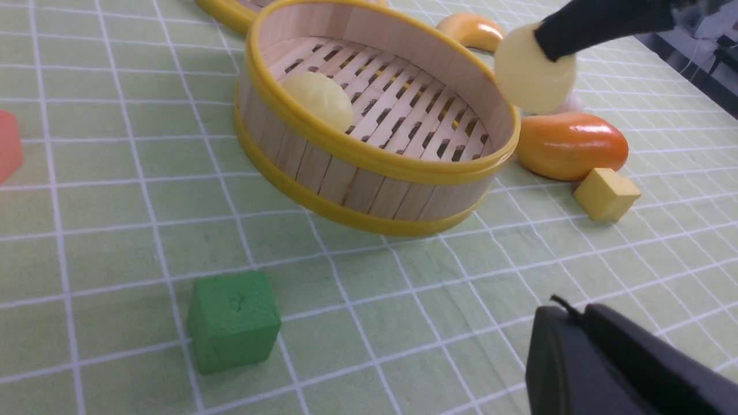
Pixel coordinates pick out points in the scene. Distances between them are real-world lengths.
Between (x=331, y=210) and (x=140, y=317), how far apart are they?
0.449 ft

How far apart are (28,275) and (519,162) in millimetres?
395

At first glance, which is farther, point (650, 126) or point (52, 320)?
point (650, 126)

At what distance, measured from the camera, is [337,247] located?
13.51 inches

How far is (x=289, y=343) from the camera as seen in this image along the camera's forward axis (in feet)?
0.931

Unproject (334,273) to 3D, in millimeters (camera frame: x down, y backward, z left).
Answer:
(37, -327, 24)

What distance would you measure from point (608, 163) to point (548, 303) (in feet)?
0.570

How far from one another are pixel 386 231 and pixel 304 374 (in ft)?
0.405

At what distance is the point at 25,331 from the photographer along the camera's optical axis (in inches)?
9.52

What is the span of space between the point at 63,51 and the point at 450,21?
0.396 meters

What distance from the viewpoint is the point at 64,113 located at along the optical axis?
341mm

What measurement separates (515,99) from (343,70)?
0.513ft

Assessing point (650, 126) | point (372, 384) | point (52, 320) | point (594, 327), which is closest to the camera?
point (594, 327)

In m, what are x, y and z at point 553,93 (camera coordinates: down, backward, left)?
(-0.081, -0.349, -0.122)

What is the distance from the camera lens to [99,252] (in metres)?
0.282

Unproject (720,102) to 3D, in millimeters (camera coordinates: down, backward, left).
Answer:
(-229, -1074, -717)

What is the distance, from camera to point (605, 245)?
44.9 centimetres

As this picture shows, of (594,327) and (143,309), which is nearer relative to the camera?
(594,327)

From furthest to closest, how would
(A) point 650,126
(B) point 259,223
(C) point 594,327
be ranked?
1. (A) point 650,126
2. (B) point 259,223
3. (C) point 594,327

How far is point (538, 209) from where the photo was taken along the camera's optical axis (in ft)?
1.493

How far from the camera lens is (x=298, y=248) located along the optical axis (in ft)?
1.086

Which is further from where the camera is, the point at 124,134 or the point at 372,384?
the point at 124,134

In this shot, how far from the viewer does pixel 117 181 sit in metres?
0.318
